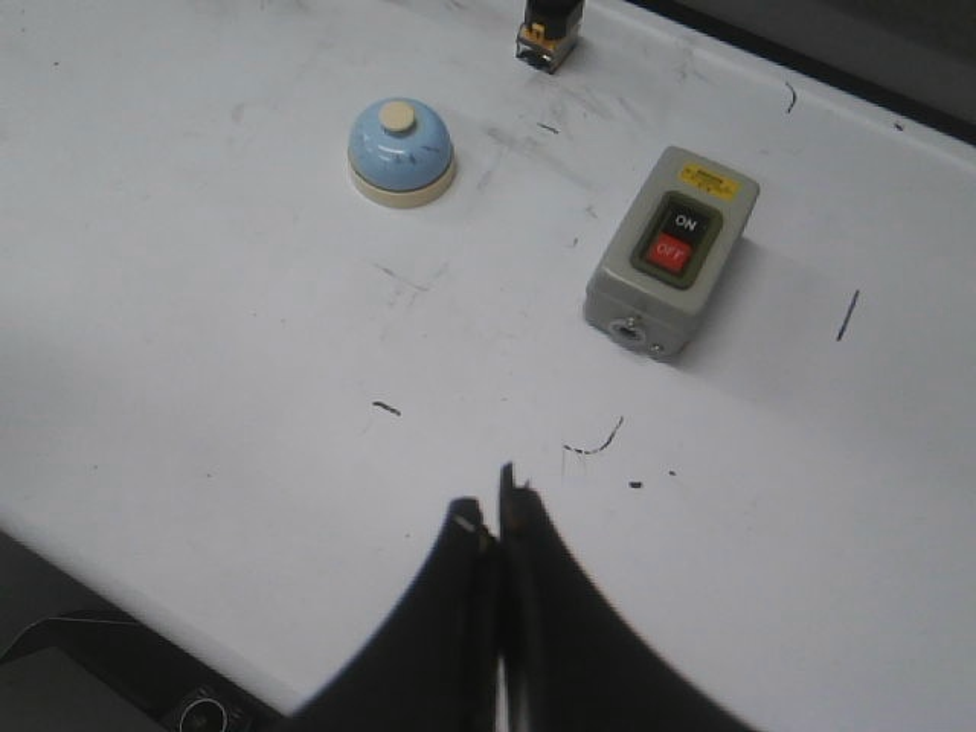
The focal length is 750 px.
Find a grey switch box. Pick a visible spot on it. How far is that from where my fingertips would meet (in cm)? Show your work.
Where the fingertips would meet: pixel (502, 554), depth ≈ 11.7 cm
Grey switch box: pixel (659, 270), depth ≈ 36.4 cm
Forward = object depth − fingertip depth = 36.4 − 11.7 = 24.7 cm
Right of the fingertips ≈ 8.2 cm
Down from the fingertips ≈ -6.9 cm
Total distance = √(forward² + right² + down²) = √(24.7² + 8.2² + (-6.9)²) = 26.9 cm
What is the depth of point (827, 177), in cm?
46.5
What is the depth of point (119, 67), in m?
0.47
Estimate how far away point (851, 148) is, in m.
0.48
